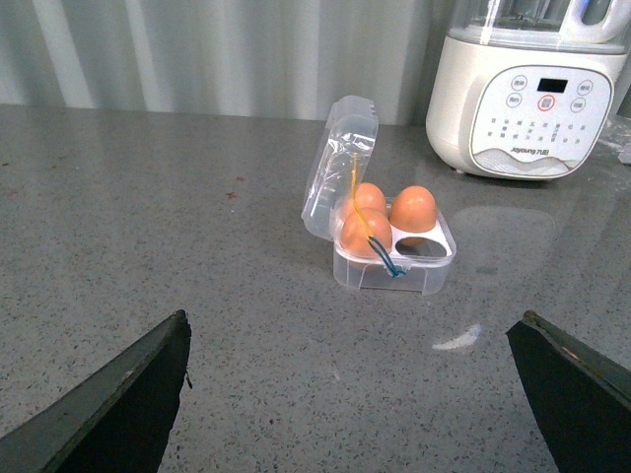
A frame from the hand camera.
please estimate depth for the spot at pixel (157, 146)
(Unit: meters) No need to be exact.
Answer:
0.60 meters
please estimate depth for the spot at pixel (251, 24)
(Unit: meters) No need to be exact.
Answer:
0.66 meters
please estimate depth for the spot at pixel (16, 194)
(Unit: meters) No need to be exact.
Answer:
0.44 meters
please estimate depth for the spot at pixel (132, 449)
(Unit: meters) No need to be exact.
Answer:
0.07 meters
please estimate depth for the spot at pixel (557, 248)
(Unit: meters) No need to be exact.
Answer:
0.40 meters
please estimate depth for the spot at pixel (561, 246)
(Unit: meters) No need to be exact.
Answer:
0.40 meters
